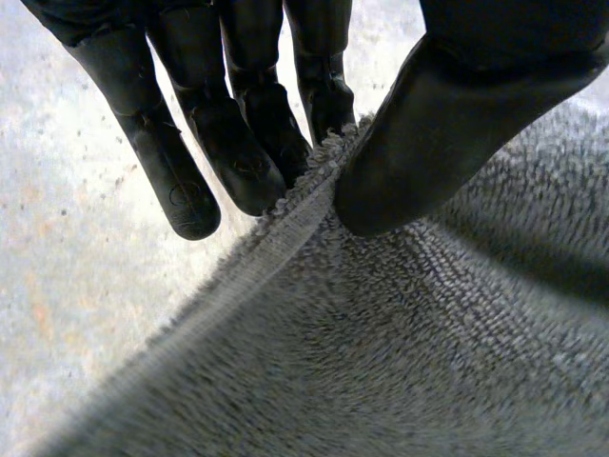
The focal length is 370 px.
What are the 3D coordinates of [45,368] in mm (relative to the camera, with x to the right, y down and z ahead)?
(-391, 206, 555)

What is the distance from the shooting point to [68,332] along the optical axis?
1.856ft

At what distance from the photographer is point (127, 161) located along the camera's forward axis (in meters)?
0.59

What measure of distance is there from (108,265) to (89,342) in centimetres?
12.0

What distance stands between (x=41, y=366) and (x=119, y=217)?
0.819 ft

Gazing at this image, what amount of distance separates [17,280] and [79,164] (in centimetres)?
19.9

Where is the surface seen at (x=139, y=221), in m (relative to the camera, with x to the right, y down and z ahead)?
(-0.257, -0.016, 0.575)

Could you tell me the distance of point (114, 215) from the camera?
0.57 metres

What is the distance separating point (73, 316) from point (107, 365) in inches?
3.51

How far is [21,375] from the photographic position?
0.54 metres

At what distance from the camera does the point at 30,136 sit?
0.59 metres

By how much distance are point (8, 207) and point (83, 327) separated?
0.22 m

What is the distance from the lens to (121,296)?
562 mm

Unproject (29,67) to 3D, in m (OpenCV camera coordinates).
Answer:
(-0.462, -0.275, 0.619)

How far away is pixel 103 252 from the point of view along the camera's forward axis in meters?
0.57

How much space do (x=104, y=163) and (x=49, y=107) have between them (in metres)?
0.14

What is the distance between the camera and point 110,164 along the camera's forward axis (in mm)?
585

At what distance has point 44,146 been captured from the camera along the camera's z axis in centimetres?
59.0
